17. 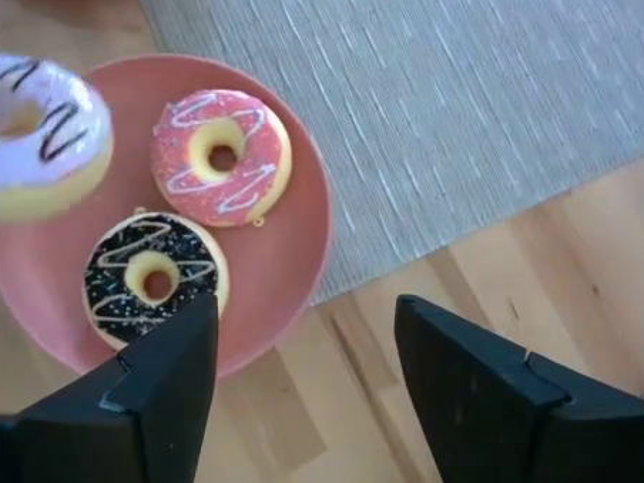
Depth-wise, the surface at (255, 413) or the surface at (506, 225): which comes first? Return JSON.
{"result": "surface at (255, 413)"}
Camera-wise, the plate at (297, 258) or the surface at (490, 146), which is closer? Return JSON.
{"result": "plate at (297, 258)"}
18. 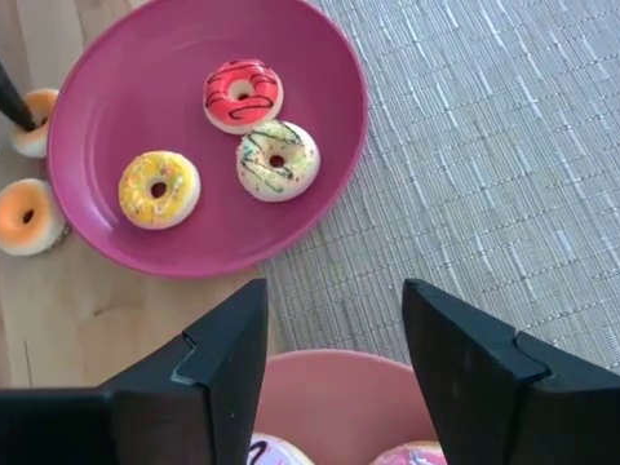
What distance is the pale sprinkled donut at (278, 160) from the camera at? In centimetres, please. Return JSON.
{"result_cm": 24.8}
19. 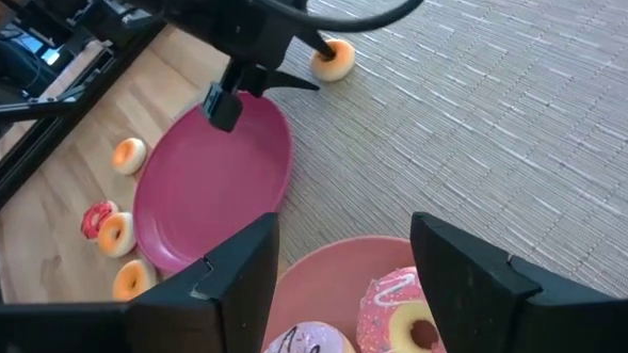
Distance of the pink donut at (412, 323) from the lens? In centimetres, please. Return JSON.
{"result_cm": 21.8}
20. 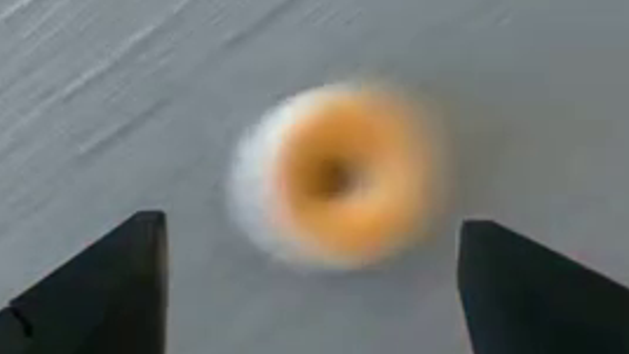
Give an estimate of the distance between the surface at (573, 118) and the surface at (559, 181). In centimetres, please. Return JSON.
{"result_cm": 2.1}
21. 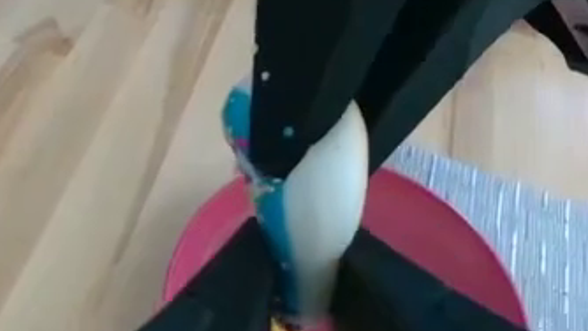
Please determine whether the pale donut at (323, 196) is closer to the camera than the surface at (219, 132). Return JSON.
{"result": true}
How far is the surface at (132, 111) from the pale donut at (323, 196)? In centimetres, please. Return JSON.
{"result_cm": 30.6}
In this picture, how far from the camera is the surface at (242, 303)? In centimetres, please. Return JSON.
{"result_cm": 7.1}
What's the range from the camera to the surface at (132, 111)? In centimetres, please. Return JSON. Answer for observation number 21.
{"result_cm": 37.2}
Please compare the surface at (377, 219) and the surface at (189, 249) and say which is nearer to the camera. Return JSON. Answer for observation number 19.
{"result": "surface at (377, 219)"}
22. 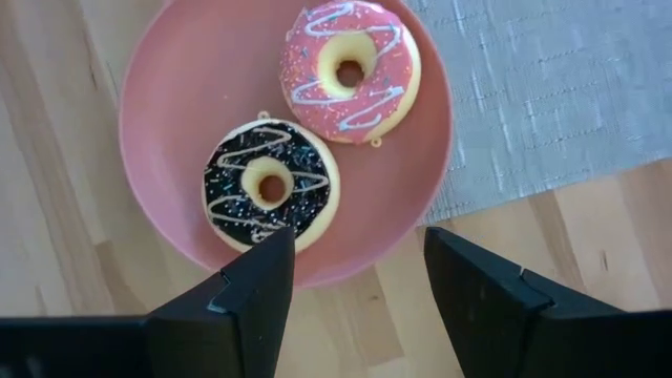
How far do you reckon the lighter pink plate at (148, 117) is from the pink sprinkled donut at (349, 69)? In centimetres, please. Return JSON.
{"result_cm": 12.8}
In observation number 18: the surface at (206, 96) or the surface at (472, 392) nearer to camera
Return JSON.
{"result": "surface at (472, 392)"}
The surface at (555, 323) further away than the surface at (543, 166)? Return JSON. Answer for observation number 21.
{"result": false}
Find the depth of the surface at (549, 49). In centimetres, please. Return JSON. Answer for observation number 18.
{"result_cm": 26.7}
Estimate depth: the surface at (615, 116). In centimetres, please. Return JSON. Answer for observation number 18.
{"result_cm": 25.0}
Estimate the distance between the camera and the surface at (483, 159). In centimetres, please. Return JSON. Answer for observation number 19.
{"result_cm": 26.7}
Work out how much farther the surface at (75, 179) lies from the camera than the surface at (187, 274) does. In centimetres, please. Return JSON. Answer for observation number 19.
{"result_cm": 43.5}
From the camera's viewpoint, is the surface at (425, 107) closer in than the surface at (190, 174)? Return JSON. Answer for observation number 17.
{"result": false}
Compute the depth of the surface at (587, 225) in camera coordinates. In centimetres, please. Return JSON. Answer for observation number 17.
{"result_cm": 34.1}
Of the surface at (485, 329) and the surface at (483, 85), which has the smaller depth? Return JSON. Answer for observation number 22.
{"result": "surface at (485, 329)"}
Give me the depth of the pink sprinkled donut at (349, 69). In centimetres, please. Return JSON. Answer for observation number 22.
{"result_cm": 20.9}
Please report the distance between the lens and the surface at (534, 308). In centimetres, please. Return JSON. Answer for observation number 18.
{"result_cm": 22.5}
